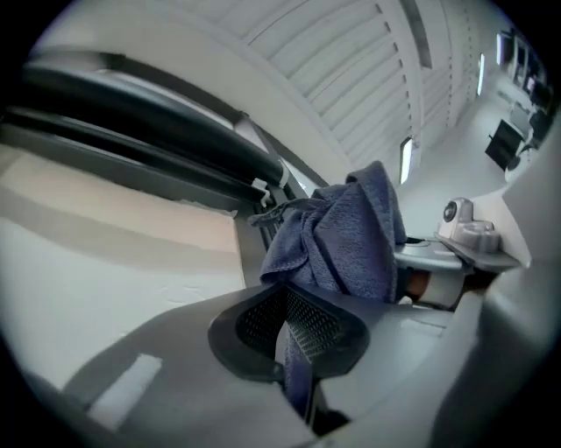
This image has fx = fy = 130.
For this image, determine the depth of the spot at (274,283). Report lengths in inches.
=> 4.0
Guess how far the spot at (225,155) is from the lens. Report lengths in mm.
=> 129
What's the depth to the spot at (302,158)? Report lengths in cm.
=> 119.7
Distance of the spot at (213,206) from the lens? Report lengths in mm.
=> 183
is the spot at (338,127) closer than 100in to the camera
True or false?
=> True
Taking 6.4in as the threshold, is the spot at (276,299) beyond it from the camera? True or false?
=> False
